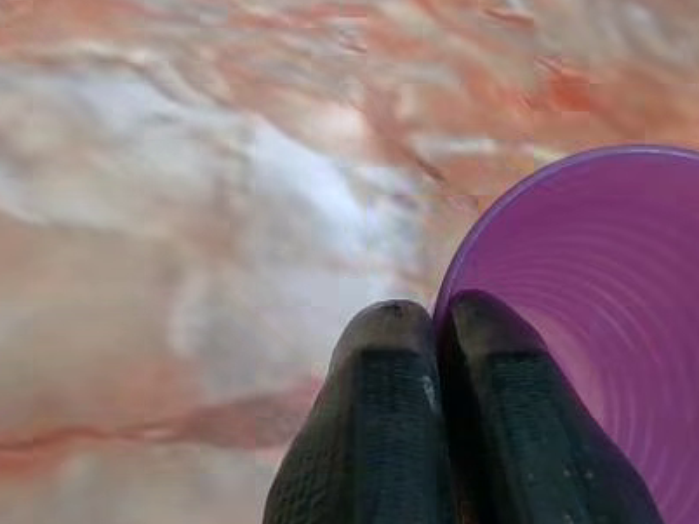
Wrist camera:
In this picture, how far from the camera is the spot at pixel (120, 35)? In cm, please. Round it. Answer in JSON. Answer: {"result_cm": 27}
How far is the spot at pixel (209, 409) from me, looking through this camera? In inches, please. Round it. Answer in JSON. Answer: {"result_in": 8}
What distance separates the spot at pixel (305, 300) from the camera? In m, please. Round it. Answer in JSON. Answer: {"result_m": 0.22}
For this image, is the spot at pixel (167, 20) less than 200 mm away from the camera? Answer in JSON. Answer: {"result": false}
